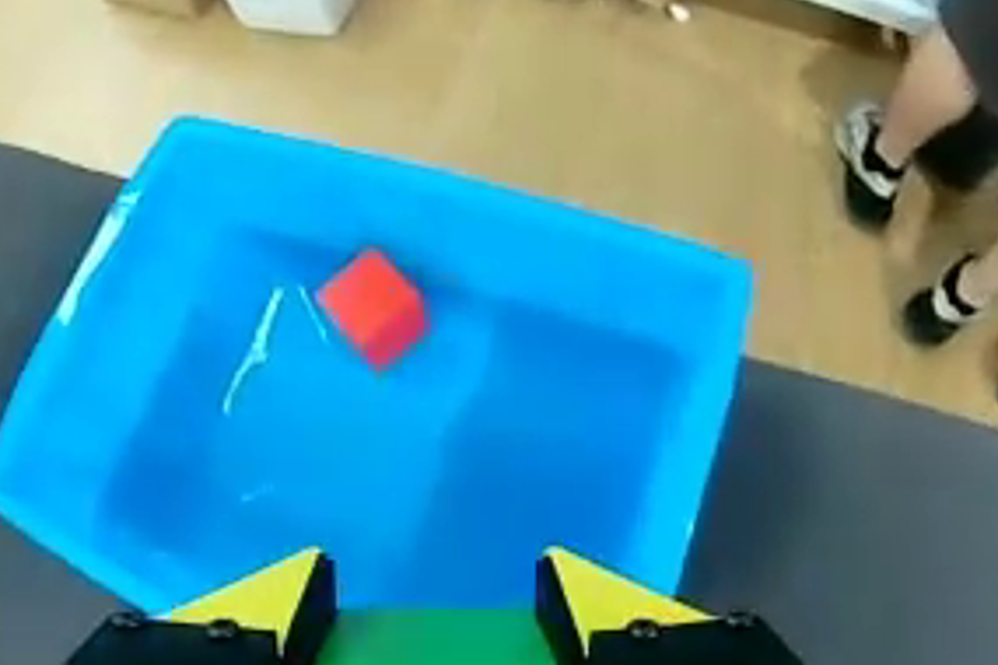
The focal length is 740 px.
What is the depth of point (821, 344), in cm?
101.2
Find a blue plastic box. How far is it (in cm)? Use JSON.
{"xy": [194, 435], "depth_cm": 28.7}
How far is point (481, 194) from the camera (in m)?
0.243
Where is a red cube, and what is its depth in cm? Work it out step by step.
Location: (372, 299)
Endpoints: (342, 270), (409, 346)
Span in pixels = √((409 − 342)² + (346 − 270)²) = 101 px
True span ≈ 3.9 cm
Depth = focal length × true span ÷ span in pixels = 740 × 3.9 ÷ 101 = 28.6 cm
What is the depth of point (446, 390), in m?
0.286
